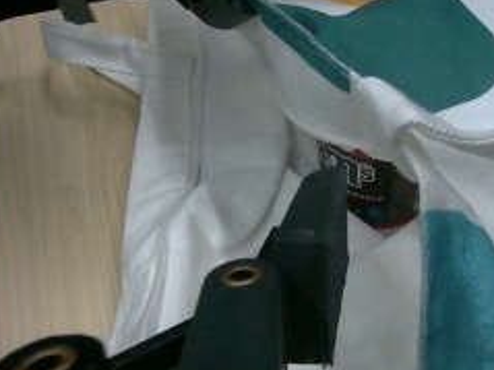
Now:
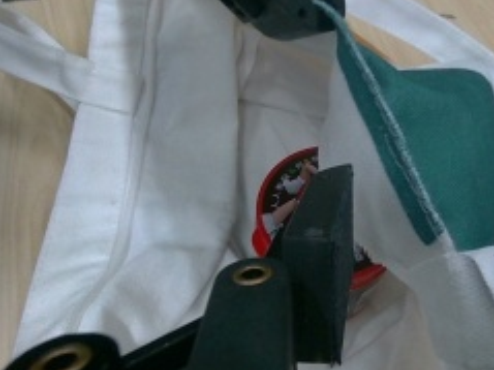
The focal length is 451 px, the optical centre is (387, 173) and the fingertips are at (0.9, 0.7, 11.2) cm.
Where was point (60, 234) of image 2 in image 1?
[143, 170]
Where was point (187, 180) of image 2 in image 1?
[242, 123]
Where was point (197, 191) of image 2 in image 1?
[252, 126]
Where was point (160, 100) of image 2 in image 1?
[210, 66]
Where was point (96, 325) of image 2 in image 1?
[184, 232]
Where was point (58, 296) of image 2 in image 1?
[149, 215]
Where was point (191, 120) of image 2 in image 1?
[237, 77]
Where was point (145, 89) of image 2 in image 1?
[197, 60]
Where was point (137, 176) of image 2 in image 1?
[200, 123]
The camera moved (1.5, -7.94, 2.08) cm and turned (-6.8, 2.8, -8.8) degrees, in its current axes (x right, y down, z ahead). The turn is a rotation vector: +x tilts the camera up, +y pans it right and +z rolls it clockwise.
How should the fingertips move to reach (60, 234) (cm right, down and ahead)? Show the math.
In image 1: (143, 170)
Lens distortion: small
Without the rotation = (143, 170) rotated by (6.8, -2.8, 8.8) degrees = (118, 75)
Shift in y = 75 - 234 = -159 px
Pixels from centre = 75 - 173 = -98 px
Depth = (focal length × move down - pixels from centre × move ahead) / shift = (451 × (-7.94) - (-98) × 2.08) / (-159) = (-3580.94 - (-203.84)) / (-159) = -3377.1 / (-159) = 21.2 cm
Right of the camera ≈ -15.5 cm
Down from the camera ≈ 2.9 cm
From the fingertips = (right, down, depth) - fingertips = (-15.5, 2.9, 21.2) - (0.9, 0.7, 11.2) = (-16.4, 2.2, 10.0) cm
Between the fingers? no
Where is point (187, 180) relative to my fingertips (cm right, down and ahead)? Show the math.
In image 1: (242, 123)
Lens distortion: small
Without the rotation = (242, 123) rotated by (6.8, -2.8, 8.8) degrees = (228, 42)
Shift in y = 42 - 180 = -138 px
Pixels from centre = 42 - 173 = -131 px
Depth = (focal length × move down - pixels from centre × move ahead) / shift = (451 × (-7.94) - (-131) × 2.08) / (-138) = (-3580.94 - (-272.48)) / (-138) = -3308.46 / (-138) = 24.0 cm
Right of the camera = (x - centre x) × depth / focal length = (187 - 387) × 24.0 / 451 = -10.6 cm
Down from the camera = (y - centre y) × depth / focal length = (180 - 173) × 24.0 / 451 = 0.4 cm
From the fingertips = (right, down, depth) - fingertips = (-10.6, 0.4, 24.0) - (0.9, 0.7, 11.2) = (-11.5, -0.3, 12.8) cm
Between the fingers? no
